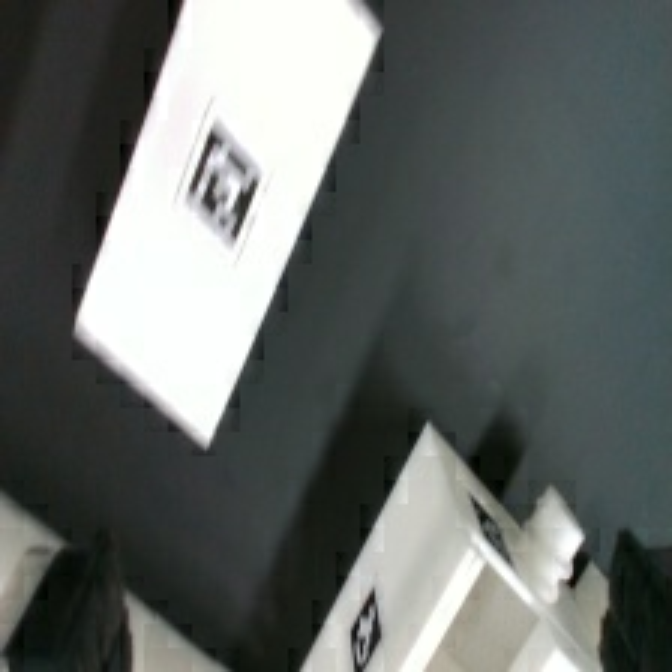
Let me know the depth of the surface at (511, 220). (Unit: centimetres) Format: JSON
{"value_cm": 23.1}
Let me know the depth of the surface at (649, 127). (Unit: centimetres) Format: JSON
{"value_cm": 22.9}
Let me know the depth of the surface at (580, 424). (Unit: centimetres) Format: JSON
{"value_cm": 26.4}
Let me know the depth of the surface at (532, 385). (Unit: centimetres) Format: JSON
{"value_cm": 25.4}
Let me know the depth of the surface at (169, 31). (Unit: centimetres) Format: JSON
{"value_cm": 19.1}
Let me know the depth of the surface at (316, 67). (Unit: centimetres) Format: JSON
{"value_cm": 17.3}
